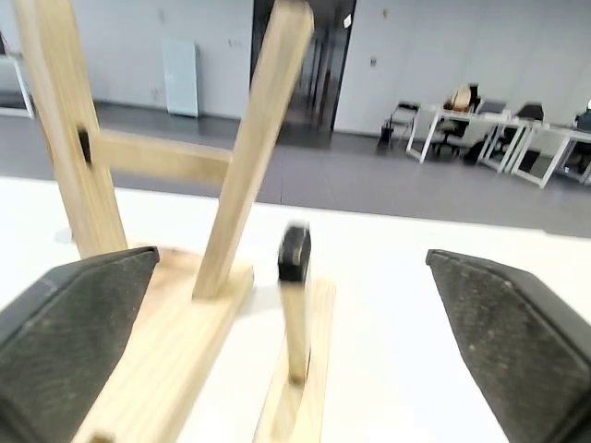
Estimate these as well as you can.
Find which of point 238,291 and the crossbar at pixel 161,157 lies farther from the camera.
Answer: Point 238,291.
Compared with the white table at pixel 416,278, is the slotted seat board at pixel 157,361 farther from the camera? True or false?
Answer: False.
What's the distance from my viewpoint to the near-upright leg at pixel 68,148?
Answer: 195mm.
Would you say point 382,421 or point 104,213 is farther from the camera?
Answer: Point 104,213.
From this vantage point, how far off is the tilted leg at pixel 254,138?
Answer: 179mm.
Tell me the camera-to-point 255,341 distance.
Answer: 228mm.
